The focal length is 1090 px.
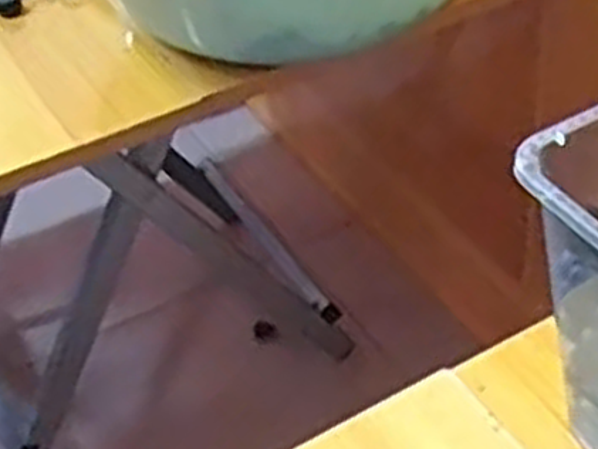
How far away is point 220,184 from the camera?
130.6 cm

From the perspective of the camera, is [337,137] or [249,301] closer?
[249,301]

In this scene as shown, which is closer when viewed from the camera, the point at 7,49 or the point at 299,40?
the point at 299,40

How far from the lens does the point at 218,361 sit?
1.44m

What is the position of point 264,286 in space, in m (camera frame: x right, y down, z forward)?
(-0.040, 0.074, 1.317)

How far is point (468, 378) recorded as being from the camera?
49.6cm

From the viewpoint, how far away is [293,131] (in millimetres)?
1475

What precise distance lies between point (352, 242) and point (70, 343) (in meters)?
0.58

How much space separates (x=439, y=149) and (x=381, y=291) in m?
0.21

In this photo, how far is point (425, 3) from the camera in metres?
0.68

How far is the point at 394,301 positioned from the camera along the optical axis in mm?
1504

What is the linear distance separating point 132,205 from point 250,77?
28.0 cm

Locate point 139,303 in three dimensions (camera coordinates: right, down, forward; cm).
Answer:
(-18.0, 8.9, 126.1)

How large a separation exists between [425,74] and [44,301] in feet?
1.81

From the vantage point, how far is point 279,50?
0.66 metres

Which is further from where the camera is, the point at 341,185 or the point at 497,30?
the point at 341,185

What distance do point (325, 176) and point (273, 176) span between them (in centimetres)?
7.3

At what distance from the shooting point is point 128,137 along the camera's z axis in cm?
67.3

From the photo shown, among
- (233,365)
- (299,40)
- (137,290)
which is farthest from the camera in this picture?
(233,365)

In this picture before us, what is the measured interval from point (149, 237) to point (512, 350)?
2.582 ft

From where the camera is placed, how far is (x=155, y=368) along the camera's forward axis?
142.2 cm

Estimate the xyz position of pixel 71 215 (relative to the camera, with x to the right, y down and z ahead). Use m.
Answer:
(-0.265, -0.012, 1.299)

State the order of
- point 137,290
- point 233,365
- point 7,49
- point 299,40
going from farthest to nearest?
1. point 233,365
2. point 137,290
3. point 7,49
4. point 299,40
